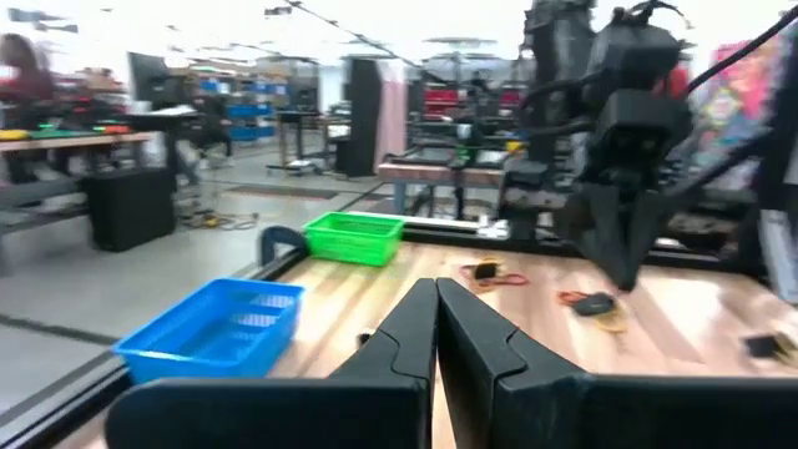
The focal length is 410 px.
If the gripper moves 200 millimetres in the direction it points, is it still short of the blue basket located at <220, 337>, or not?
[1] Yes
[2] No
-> 1
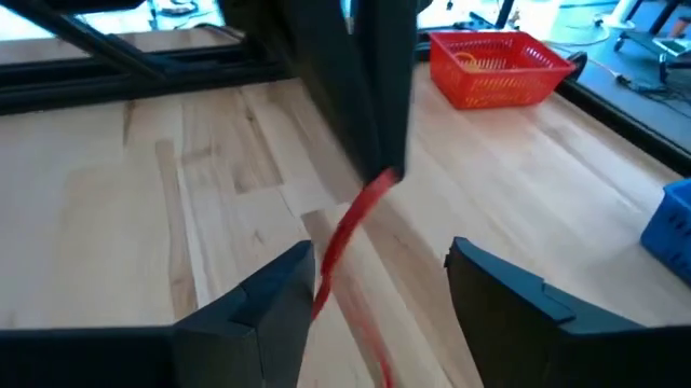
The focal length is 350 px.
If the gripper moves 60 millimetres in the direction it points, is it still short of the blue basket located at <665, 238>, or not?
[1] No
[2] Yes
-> 2
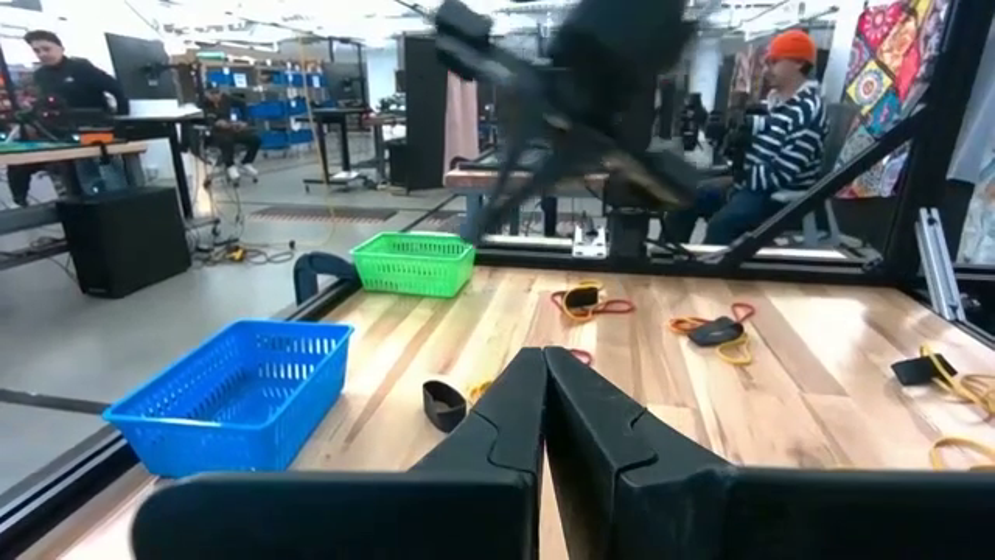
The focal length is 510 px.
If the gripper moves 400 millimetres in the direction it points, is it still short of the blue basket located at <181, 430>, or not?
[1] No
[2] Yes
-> 1
